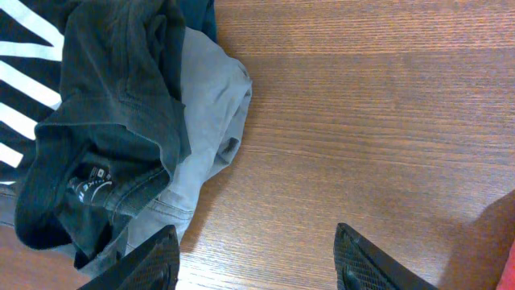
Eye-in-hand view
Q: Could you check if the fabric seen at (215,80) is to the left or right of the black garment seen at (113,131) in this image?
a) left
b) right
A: b) right
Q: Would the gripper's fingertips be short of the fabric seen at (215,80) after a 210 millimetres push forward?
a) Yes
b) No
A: b) No
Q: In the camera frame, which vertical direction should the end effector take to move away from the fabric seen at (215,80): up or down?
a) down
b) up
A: a) down
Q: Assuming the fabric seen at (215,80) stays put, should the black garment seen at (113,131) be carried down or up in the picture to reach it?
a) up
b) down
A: a) up
